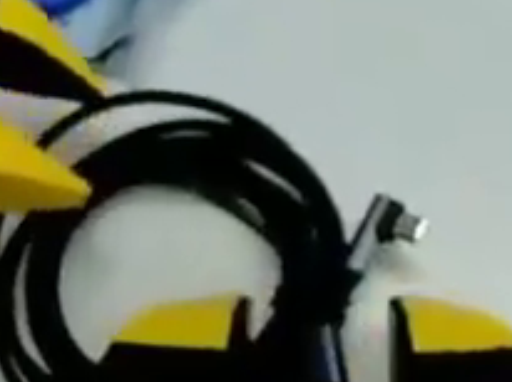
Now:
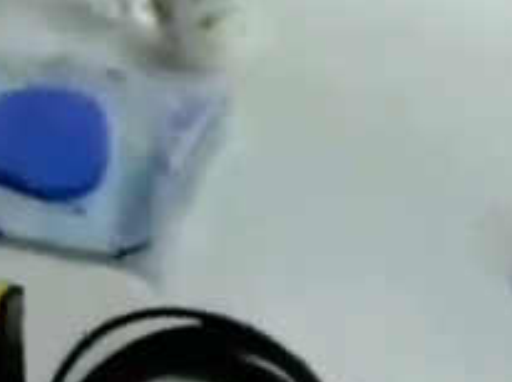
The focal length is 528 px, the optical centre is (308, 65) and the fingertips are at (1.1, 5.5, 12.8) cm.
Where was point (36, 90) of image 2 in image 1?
out of view
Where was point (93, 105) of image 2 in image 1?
out of view
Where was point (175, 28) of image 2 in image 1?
out of view
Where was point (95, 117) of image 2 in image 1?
out of view
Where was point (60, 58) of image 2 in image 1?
out of view
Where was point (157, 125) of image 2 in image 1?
out of view
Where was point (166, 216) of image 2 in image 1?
[152, 14]
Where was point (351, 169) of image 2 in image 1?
out of view
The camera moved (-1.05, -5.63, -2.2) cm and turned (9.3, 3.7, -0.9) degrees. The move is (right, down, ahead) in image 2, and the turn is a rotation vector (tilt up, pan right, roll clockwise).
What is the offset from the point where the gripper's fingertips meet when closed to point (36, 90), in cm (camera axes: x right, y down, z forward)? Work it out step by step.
In image 1: out of view, so can't triangulate
Depth by eye ≈ 29.8 cm
Right of the camera ≈ -17.0 cm
Down from the camera ≈ 1.6 cm
From the fingertips = (right, down, depth) - fingertips = (-17.0, 1.6, 29.8) - (1.1, 5.5, 12.8) = (-18.1, -3.9, 17.0) cm
Between the fingers? no
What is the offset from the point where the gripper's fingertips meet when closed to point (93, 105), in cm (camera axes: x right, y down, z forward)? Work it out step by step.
In image 1: out of view, so can't triangulate
Depth by eye ≈ 28.9 cm
Right of the camera ≈ -12.5 cm
Down from the camera ≈ 2.3 cm
From the fingertips = (right, down, depth) - fingertips = (-12.5, 2.3, 28.9) - (1.1, 5.5, 12.8) = (-13.6, -3.2, 16.1) cm
Between the fingers? no
